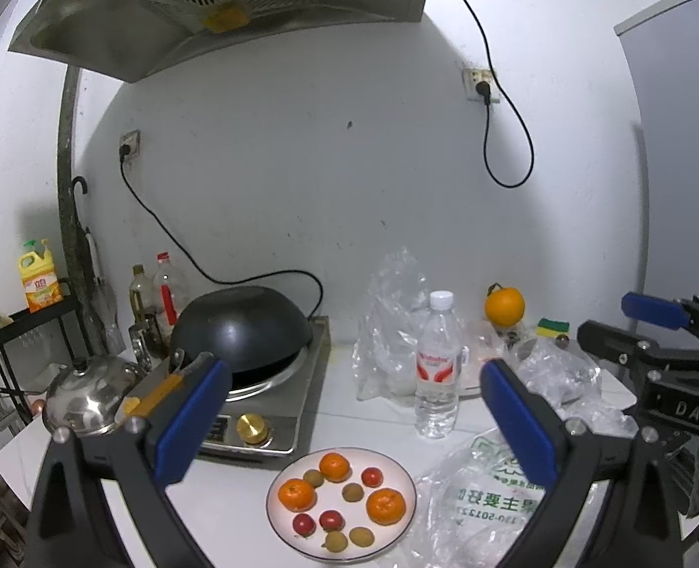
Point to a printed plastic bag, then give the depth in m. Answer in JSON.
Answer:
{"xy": [484, 507], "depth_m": 0.272}

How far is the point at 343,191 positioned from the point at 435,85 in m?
0.350

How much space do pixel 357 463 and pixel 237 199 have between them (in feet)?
2.100

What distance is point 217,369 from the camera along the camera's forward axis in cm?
10.3

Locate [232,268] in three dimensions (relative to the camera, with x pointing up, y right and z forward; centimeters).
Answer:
(3.9, -30.3, 75.2)

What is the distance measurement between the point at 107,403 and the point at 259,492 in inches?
16.19

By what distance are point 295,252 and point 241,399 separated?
1.303ft

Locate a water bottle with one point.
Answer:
[437,367]

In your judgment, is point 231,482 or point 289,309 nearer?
point 231,482

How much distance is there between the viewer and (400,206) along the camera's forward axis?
2.225ft

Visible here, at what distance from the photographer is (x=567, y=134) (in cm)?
58.0

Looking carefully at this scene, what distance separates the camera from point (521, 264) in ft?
2.244

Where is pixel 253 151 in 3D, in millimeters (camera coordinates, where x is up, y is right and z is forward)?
(322, -237, 671)

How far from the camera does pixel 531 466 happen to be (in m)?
0.066

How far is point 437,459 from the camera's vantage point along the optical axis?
0.371 m

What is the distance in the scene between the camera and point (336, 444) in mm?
426

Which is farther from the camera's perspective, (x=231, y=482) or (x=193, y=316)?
(x=193, y=316)

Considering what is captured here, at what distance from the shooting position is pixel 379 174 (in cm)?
66.3

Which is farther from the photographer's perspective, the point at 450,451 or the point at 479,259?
the point at 479,259
